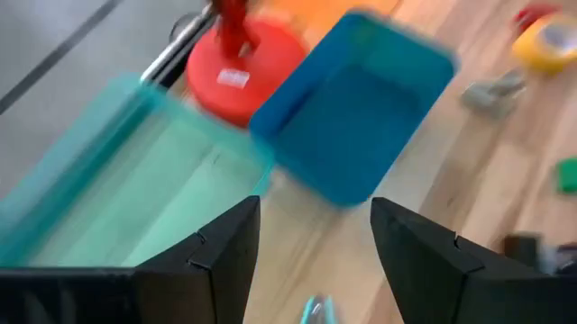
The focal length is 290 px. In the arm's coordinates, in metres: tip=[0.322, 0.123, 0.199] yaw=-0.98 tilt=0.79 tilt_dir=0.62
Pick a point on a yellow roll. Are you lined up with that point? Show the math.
Yellow roll: pixel (545, 45)
Spot straight below the gripper: (307, 268)
Error right in the picture ≈ 0.277 m
Error up in the picture ≈ 0.235 m
Picture right, in the arm's axes = (cos(yaw), sin(yaw)) = (cos(-0.98), sin(-0.98)) = (0.557, -0.830)
Picture up, in the arm's axes = (-sin(yaw), cos(yaw)) = (0.830, 0.557)
Move = error right × picture right + error up × picture up = 0.277 × (0.557, -0.830) + 0.235 × (0.830, 0.557) = (0.349, -0.099) m
Target = tip + move = (0.322, 0.123) + (0.349, -0.099) = (0.671, 0.024) m
Length of the move = √(0.349² + (-0.099)²) = 0.363 m
Lined up (within 0.02 m)? 0.363 ≥ 0.02, so no
